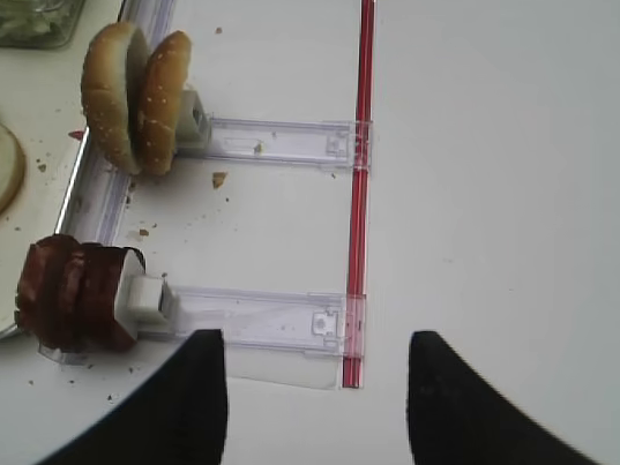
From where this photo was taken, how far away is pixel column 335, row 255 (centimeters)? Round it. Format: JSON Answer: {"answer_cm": 37}
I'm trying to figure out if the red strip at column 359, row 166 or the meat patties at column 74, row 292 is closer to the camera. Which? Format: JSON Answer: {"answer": "meat patties"}
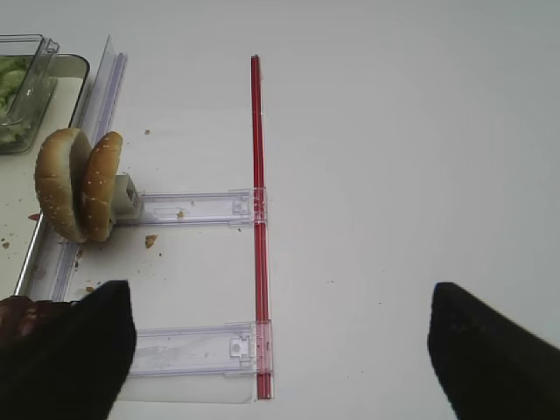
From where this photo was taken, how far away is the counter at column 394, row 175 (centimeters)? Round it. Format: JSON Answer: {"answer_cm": 44}
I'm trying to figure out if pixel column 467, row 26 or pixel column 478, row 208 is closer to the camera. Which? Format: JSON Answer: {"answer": "pixel column 478, row 208"}
